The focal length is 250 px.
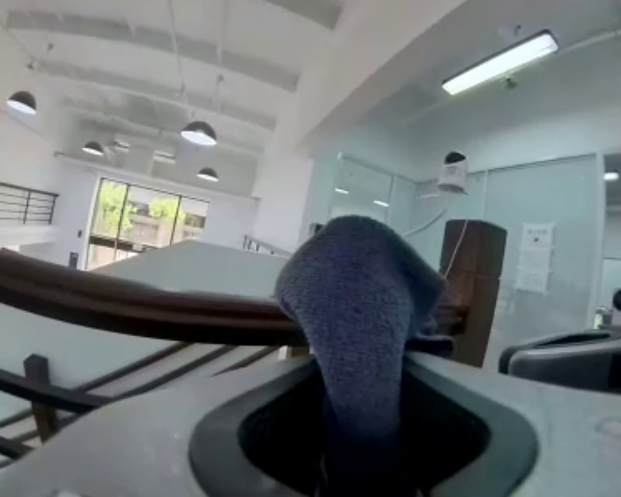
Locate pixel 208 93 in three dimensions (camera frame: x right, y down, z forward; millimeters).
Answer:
(-1975, -2786, 4153)

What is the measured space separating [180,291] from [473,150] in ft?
11.378

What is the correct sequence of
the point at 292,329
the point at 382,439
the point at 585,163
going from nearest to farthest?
the point at 382,439 → the point at 292,329 → the point at 585,163

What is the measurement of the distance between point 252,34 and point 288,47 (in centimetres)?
52.8

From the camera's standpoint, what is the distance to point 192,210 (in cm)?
635.9

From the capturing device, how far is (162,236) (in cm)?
613.0

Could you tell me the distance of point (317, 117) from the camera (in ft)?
7.073

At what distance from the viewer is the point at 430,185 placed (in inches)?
133.43

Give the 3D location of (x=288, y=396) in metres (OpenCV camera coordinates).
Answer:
(-0.009, 0.050, 0.081)

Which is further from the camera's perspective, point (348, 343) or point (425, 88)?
point (425, 88)

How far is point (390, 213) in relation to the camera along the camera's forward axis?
3567 millimetres

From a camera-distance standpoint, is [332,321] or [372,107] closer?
[332,321]

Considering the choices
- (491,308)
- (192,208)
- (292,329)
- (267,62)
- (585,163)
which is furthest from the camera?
(192,208)

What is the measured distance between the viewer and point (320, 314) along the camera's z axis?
3.71 inches

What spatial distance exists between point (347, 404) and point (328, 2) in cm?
345.4

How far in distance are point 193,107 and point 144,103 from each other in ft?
4.298

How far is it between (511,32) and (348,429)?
3061mm

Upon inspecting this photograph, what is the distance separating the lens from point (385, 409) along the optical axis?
8.6 cm

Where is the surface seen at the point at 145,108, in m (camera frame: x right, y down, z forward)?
(-3.601, -2.830, 4.591)

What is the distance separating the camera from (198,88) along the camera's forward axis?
13.136 ft

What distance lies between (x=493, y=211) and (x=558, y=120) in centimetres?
126.1

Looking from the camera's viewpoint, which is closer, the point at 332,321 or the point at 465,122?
the point at 332,321

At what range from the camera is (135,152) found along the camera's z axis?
5191mm
